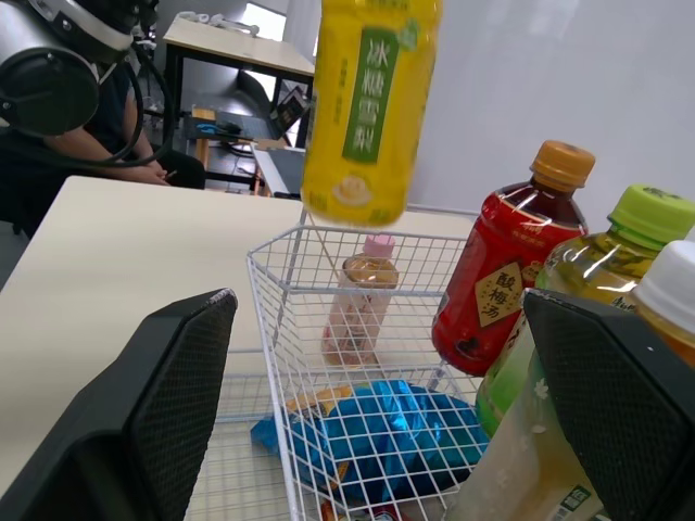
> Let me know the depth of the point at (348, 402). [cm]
In camera coordinates, the point at (348, 402) has a depth of 27.9 cm.
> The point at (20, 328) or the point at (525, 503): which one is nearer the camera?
In this photo, of the point at (20, 328) and the point at (525, 503), the one closer to the camera is the point at (525, 503).
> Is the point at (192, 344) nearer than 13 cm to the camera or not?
Yes
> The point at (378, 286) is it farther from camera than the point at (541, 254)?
Yes
